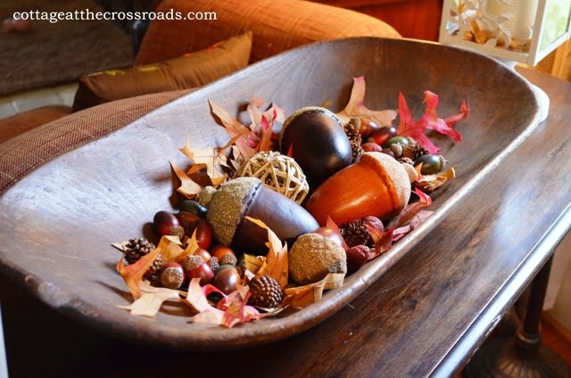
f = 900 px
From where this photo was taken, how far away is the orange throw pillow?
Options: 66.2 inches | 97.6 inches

66.2 inches

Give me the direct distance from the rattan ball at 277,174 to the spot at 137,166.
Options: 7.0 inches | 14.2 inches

7.0 inches

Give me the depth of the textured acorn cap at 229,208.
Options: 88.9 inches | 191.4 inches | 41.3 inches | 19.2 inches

41.3 inches

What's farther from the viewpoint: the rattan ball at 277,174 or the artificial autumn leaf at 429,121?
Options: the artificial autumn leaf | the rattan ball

the artificial autumn leaf

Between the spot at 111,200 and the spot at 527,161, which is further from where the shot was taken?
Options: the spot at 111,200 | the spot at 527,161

the spot at 527,161

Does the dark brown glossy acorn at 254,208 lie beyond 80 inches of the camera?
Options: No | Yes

No

